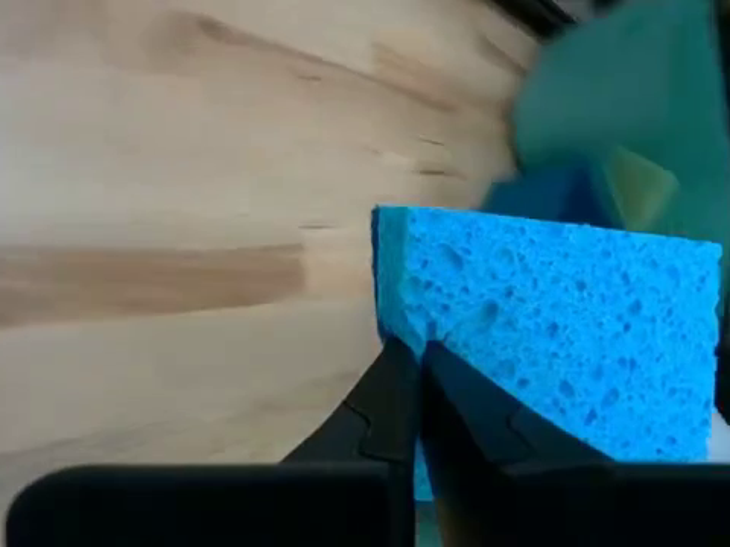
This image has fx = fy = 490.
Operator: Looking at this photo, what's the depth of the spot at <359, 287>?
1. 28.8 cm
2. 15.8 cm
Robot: 1
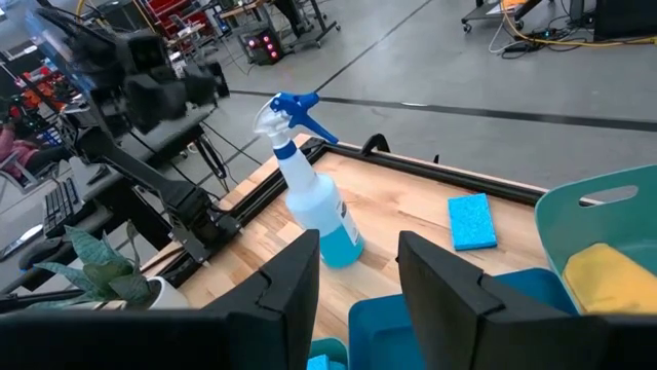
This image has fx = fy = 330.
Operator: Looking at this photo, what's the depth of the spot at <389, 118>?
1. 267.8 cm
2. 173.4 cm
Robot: 1
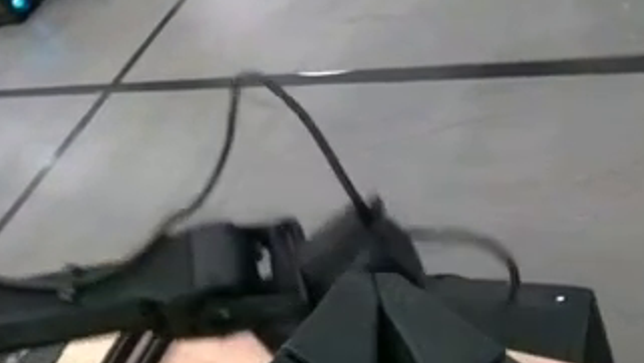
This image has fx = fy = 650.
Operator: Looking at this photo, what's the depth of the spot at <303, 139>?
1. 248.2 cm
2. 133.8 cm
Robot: 1
